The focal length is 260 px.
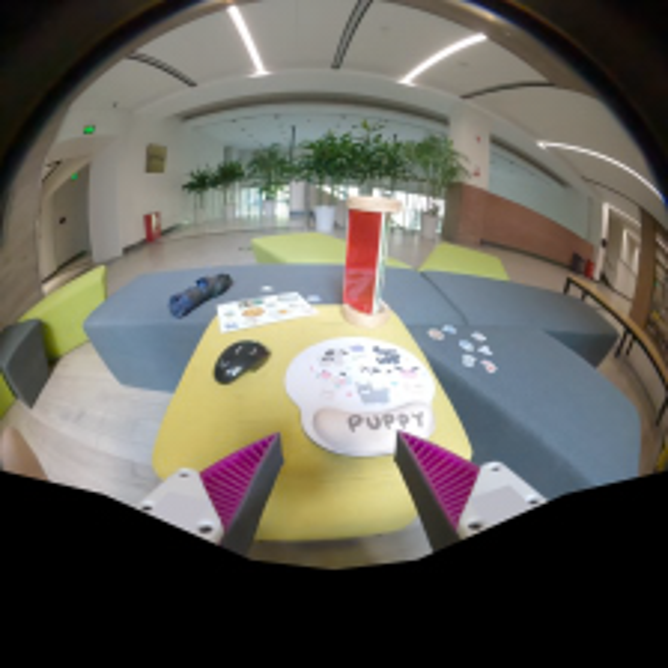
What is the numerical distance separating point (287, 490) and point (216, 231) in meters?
5.189

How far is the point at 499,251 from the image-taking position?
4108 mm

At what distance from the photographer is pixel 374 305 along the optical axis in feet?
1.649

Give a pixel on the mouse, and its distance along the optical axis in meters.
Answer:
[240,365], 0.372 meters

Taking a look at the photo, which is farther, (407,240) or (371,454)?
(407,240)

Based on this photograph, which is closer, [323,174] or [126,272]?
[126,272]

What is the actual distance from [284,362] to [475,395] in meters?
0.367

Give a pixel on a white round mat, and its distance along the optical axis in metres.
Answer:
[362,389], 0.361 metres

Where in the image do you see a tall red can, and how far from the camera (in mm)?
(365, 251), 463 mm

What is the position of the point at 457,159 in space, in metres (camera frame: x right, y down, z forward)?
(2.116, -2.984, 3.342)

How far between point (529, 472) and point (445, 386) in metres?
0.282

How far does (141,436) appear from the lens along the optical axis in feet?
2.188

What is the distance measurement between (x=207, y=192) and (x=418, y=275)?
6516 mm

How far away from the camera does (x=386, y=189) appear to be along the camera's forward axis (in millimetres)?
4452

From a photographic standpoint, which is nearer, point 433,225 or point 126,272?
point 126,272

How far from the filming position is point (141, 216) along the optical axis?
3684 mm

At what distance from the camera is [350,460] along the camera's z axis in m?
0.266

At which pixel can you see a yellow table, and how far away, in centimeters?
[225, 418], 30.6 centimeters

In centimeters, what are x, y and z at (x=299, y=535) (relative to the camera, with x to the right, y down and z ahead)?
(-3.9, 22.9, 22.7)

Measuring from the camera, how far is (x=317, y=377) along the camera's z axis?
0.382 meters

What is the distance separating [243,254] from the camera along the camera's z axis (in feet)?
9.345
